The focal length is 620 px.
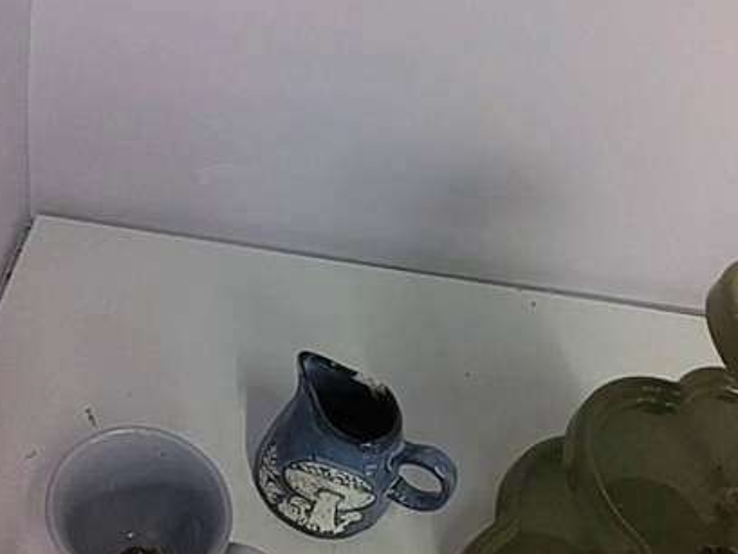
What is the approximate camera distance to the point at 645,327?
25.30 inches

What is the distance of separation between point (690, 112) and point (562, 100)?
0.138 meters

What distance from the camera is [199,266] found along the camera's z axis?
1.682 ft

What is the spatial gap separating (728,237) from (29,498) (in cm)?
72.3

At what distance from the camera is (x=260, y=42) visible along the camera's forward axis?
439mm

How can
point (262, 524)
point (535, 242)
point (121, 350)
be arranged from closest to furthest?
point (262, 524)
point (121, 350)
point (535, 242)

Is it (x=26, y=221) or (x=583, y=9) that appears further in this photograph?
(x=26, y=221)

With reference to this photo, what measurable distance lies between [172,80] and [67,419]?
0.862 feet

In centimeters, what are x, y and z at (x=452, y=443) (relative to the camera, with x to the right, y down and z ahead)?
(6.2, 12.6, 45.2)

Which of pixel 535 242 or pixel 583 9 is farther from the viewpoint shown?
pixel 535 242

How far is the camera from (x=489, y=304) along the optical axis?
59.1 centimetres

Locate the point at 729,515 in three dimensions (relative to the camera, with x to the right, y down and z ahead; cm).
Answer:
(20.4, 13.9, 29.1)

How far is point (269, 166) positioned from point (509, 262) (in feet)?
0.868

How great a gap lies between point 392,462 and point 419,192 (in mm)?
276

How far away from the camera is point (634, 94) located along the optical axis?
0.496m

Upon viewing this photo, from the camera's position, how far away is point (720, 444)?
1.098ft

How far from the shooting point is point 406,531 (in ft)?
1.266

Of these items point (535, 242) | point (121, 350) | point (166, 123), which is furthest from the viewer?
point (535, 242)

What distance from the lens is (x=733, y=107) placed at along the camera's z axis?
0.510m

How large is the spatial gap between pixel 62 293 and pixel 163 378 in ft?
0.370

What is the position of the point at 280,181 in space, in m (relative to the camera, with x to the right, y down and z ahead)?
(-0.077, -0.083, 0.526)

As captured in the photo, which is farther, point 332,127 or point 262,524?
point 332,127

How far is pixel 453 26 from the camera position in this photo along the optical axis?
444 millimetres
